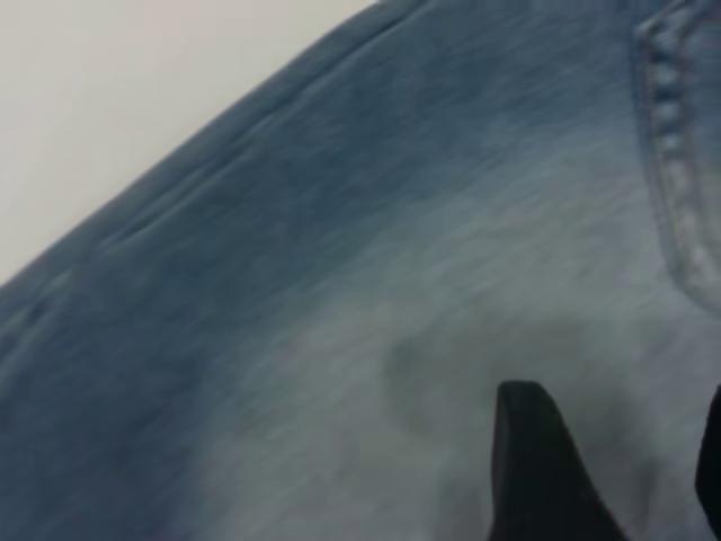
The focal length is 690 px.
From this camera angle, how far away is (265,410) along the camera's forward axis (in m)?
0.183

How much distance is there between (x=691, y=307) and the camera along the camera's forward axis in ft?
0.567

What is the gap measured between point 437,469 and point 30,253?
13.7 centimetres

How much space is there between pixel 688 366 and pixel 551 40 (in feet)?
0.312

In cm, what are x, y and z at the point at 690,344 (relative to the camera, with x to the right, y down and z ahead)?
(7.9, 1.6, 17.1)

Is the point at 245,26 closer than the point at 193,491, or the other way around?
the point at 193,491

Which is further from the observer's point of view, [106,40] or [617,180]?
[106,40]

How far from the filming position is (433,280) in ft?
0.603

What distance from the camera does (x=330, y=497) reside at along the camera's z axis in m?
0.176

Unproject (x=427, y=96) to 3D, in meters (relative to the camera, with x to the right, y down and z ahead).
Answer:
(0.017, -0.052, 0.197)

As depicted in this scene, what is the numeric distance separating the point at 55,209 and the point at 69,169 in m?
0.013

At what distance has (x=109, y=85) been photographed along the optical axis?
0.725 ft

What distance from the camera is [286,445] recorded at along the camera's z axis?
0.180 m

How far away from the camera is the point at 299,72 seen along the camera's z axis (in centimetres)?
20.5

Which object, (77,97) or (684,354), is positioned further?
(77,97)

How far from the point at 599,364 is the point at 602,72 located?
3.13 inches

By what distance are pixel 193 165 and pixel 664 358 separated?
13.9cm

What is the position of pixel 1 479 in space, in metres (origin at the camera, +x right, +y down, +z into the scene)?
(-0.099, 0.055, 0.189)

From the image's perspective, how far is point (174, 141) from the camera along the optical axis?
0.211 metres

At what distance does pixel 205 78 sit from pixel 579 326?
134 millimetres

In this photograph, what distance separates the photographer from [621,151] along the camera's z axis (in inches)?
7.23
